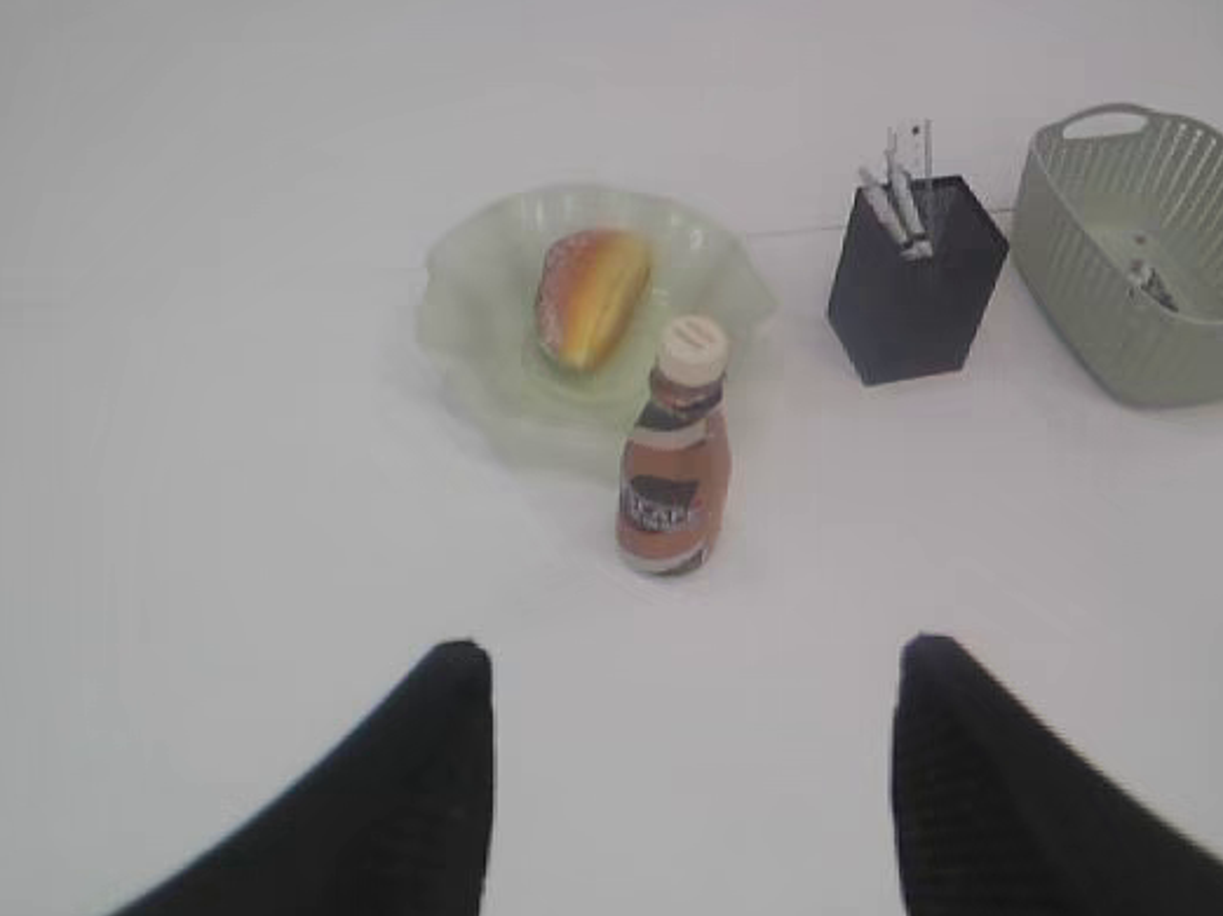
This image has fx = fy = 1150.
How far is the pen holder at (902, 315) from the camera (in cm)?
75.8
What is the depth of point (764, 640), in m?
0.616
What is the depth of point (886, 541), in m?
0.665
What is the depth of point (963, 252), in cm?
67.7
